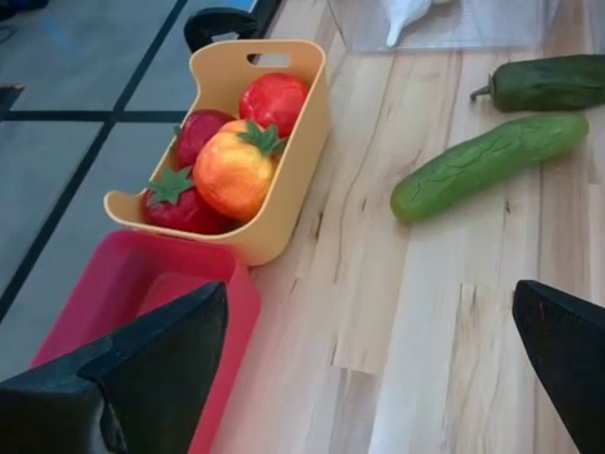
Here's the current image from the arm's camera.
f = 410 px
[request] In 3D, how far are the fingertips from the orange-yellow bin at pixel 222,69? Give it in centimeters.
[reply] ~36.8 cm
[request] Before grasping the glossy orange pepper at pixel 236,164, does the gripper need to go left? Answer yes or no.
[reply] yes
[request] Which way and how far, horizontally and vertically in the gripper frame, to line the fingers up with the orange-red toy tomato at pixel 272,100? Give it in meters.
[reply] left: 0.065 m; up: 0.041 m
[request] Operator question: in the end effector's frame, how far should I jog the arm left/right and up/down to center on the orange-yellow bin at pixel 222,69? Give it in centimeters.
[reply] left: 12.3 cm; up: 6.8 cm
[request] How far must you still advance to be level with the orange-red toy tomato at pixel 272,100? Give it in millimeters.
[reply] ~281 mm
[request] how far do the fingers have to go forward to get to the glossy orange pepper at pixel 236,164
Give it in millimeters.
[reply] ~198 mm
